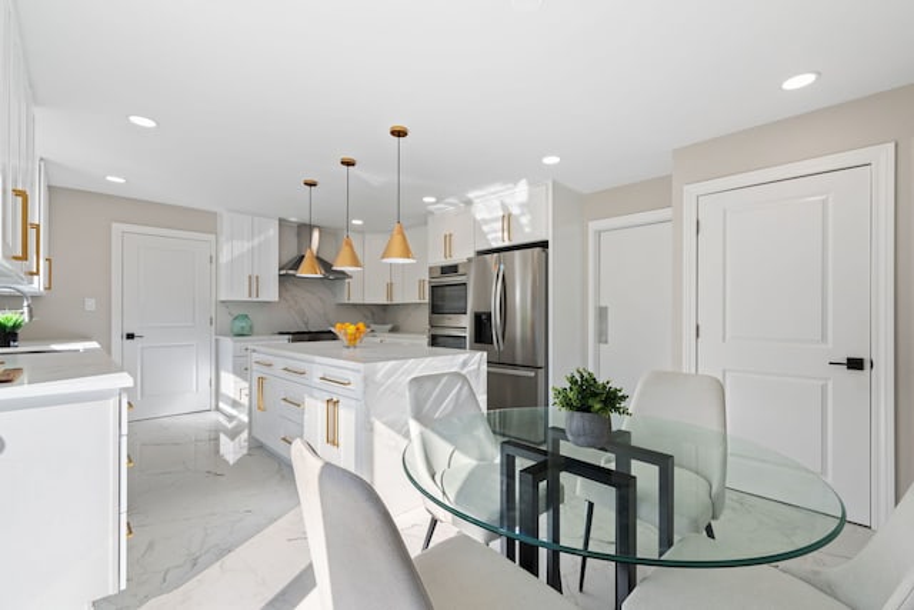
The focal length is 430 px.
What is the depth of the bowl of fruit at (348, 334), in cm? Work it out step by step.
Edges: (332, 330), (368, 330)
Physical size ≈ 26.0 cm
Size in pixels = 368 - 332 = 36 px
Depth = focal length * physical size / size in pixels = 430 * 26.0 / 36 = 310.6 cm
